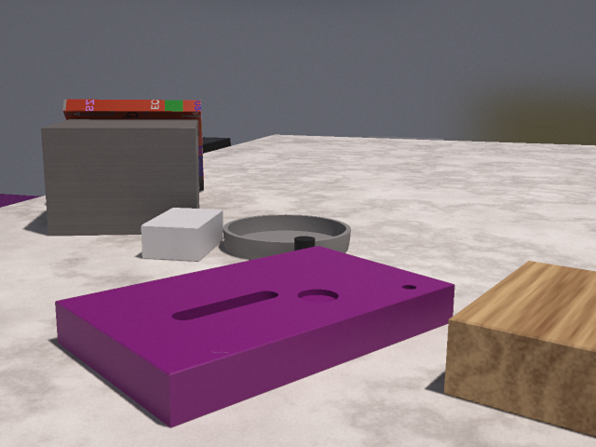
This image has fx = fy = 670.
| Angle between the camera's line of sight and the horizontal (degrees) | 12 |
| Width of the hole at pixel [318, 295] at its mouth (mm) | 20 |
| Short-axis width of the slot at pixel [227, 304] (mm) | 12 |
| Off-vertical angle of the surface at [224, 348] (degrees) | 90 |
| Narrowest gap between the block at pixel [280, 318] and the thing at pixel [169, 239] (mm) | 77 |
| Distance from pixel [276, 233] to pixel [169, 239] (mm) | 103 |
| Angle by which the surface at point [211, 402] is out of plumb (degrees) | 0 |
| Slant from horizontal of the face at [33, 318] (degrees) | 0 |
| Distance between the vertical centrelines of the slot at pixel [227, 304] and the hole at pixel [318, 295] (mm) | 44 |
